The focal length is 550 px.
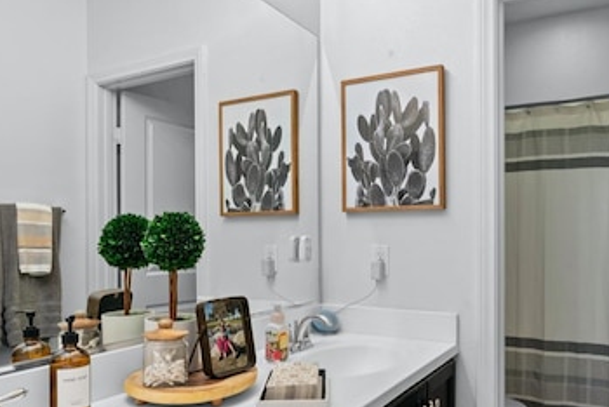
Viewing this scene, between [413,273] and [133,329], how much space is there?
97 cm

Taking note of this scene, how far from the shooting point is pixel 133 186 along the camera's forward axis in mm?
1458

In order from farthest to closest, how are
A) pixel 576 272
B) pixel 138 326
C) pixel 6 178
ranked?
pixel 576 272 > pixel 138 326 > pixel 6 178

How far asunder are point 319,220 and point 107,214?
3.13 ft

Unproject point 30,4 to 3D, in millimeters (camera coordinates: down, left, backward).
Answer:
(-417, 575, -1266)

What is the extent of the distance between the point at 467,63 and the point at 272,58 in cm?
68

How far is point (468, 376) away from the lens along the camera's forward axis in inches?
70.9

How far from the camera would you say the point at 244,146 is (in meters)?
1.92

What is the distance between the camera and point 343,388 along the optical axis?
1349 mm

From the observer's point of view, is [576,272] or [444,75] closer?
[444,75]

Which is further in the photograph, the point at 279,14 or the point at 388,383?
the point at 279,14

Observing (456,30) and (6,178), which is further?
(456,30)

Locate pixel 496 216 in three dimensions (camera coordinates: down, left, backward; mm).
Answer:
(45, -636, -1780)

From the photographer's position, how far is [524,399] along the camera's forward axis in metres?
2.73

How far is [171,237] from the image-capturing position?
1369 millimetres

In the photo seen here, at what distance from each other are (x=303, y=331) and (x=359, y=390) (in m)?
0.56

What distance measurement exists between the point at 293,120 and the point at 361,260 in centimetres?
58

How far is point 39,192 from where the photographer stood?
1254 mm

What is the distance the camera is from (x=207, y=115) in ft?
5.72

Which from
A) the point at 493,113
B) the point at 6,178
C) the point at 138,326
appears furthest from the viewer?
the point at 493,113

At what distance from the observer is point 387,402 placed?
4.41 ft

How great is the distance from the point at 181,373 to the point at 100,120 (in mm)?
624

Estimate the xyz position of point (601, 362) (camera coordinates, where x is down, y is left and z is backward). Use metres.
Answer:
(0.78, -1.45, -2.54)
